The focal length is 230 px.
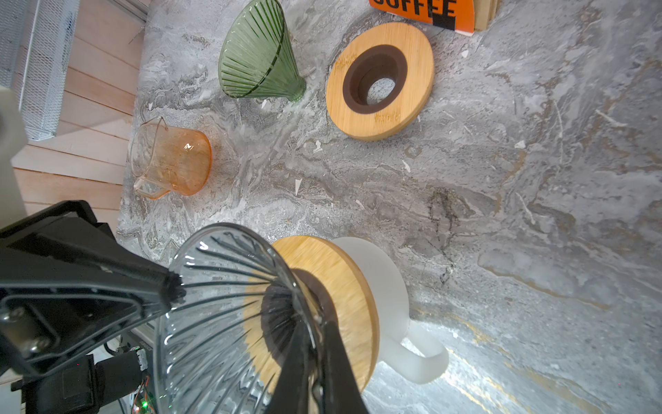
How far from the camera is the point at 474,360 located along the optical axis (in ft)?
0.567

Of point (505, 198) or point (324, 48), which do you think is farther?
point (324, 48)

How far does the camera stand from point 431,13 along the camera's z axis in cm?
20.1

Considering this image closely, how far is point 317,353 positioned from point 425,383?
165 mm

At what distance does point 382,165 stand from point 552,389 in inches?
7.40

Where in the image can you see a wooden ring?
(358, 286)

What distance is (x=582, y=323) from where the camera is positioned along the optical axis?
0.479 ft

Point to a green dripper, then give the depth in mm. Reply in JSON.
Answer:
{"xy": [258, 53], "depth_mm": 266}

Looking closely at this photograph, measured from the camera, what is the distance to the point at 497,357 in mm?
166

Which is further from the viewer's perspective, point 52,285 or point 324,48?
point 324,48

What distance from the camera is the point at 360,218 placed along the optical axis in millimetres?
233

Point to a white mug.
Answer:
[388,282]

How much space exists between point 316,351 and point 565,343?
0.594 ft

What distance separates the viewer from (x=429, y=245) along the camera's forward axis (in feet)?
0.646

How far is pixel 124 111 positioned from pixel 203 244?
747 mm

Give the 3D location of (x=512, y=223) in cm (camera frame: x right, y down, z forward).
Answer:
(14.5, 1.4, 16.9)

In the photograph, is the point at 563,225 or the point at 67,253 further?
the point at 563,225

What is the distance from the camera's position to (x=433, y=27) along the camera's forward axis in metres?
0.213

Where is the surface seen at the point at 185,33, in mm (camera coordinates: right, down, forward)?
(-270, -331, 483)

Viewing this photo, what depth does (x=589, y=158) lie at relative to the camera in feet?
0.499
